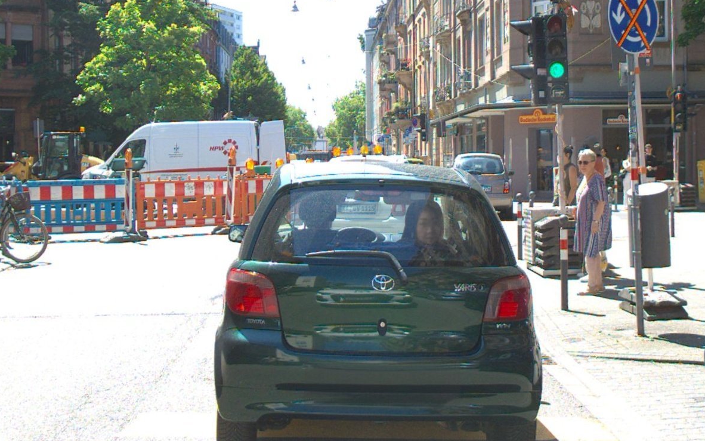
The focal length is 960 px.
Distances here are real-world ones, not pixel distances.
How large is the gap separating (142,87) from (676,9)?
21.9 metres

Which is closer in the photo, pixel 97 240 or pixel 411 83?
pixel 97 240

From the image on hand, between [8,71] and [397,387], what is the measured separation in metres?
42.8

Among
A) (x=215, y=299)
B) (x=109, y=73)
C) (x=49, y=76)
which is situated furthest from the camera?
(x=49, y=76)

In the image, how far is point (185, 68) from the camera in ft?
132

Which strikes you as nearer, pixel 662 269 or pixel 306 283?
pixel 306 283

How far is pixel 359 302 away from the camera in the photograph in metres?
4.43

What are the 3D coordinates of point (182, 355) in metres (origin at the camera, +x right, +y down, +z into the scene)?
(-1.34, 1.01, 7.69)

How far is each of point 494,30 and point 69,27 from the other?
1900cm

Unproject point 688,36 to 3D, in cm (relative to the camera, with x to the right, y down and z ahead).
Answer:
(1001, -522, 2851)

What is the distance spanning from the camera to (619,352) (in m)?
7.98

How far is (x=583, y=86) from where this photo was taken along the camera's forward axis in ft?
108

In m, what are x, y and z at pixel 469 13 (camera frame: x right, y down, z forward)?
(5.29, -8.93, 43.18)

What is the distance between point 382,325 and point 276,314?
0.51 m

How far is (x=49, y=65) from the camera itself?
139 feet

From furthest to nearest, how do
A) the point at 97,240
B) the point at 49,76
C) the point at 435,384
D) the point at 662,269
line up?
the point at 49,76, the point at 97,240, the point at 662,269, the point at 435,384

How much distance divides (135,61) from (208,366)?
3444cm

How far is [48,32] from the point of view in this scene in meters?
45.7

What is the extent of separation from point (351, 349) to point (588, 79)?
29971 mm

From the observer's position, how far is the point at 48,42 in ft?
150

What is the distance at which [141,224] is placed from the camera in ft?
72.5

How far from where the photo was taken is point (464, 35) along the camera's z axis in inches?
1802

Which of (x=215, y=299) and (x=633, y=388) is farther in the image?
(x=215, y=299)
